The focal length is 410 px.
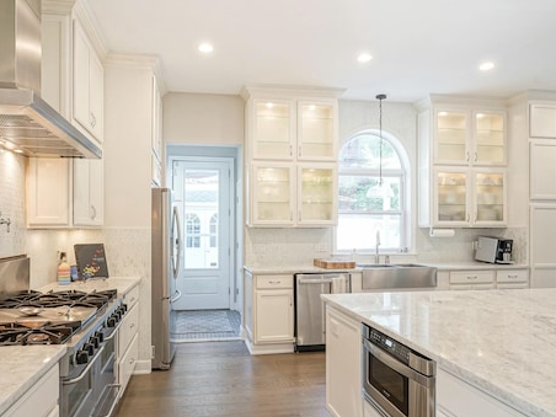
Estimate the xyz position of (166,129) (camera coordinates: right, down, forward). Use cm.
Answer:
(-130, -92, 477)

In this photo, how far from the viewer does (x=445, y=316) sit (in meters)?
2.02

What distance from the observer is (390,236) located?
17.5 ft

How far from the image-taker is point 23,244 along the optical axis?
2.78 metres

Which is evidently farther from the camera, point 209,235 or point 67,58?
point 209,235

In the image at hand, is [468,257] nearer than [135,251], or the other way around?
[135,251]

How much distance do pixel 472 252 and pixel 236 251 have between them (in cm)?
326

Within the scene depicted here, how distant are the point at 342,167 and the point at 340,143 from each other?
32cm

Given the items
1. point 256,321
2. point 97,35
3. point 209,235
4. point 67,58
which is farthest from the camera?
point 209,235

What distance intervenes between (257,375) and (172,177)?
3.63 metres

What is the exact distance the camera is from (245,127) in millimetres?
4824

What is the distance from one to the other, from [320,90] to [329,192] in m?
1.17

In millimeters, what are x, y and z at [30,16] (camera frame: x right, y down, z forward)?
(-1268, -980, 2097)

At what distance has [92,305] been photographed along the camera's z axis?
2.21 meters

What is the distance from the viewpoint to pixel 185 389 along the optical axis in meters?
3.27

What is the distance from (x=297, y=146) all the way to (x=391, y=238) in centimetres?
181

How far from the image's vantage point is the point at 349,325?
2261mm

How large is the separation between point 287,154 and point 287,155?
0.05ft

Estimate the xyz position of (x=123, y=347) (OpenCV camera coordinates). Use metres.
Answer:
(-1.15, 1.03, 2.96)

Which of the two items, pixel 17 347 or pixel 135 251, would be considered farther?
pixel 135 251

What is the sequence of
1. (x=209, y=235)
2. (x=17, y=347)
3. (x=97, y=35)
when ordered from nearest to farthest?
(x=17, y=347), (x=97, y=35), (x=209, y=235)

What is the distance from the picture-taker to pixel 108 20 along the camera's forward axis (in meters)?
3.12

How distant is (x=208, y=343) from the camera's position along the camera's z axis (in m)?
4.60
